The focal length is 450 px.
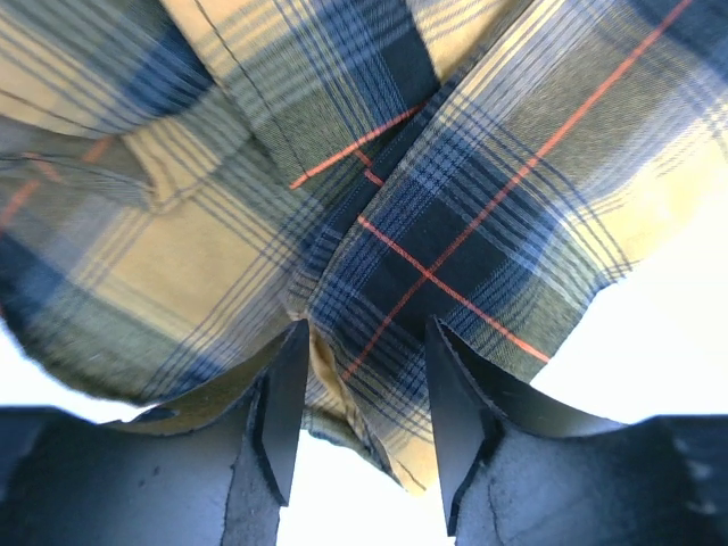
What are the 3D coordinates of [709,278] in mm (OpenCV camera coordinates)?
(144, 2, 187)

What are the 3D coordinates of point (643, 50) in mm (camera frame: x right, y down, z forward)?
(81, -66, 130)

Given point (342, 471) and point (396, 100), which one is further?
point (342, 471)

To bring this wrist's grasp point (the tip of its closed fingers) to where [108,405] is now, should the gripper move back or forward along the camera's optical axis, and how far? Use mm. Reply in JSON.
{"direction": "forward", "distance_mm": 30}

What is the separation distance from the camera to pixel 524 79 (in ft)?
0.43

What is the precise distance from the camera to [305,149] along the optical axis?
0.440 feet

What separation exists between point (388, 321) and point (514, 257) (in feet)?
0.15

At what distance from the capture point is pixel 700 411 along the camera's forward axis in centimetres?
22.1

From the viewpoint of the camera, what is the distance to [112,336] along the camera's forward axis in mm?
154

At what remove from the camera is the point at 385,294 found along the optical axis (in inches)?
5.76

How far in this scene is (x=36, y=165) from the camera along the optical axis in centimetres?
13.0

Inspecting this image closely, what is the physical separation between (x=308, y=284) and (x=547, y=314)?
0.08 meters

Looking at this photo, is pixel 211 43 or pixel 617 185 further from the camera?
pixel 617 185

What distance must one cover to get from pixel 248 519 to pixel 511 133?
4.71 inches

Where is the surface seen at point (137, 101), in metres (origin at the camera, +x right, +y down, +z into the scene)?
(-0.064, -0.047, 0.120)

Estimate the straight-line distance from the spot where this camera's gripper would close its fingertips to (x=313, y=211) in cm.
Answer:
4.4

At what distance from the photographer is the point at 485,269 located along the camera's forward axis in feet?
0.47

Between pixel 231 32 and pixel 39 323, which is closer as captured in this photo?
pixel 231 32

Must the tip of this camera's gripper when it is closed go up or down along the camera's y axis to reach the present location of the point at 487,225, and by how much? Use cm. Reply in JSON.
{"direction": "up", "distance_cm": 3.4}

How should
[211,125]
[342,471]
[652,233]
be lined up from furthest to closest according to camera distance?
[342,471], [652,233], [211,125]

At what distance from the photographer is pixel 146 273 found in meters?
0.15

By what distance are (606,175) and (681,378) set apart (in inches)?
5.22

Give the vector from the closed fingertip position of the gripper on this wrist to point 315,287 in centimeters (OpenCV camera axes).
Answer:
(-1.7, -1.4, 0.4)

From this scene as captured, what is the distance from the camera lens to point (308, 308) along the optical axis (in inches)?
6.06

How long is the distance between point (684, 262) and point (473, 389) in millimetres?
147

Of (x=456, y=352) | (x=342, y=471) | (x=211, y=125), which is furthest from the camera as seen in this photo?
(x=342, y=471)
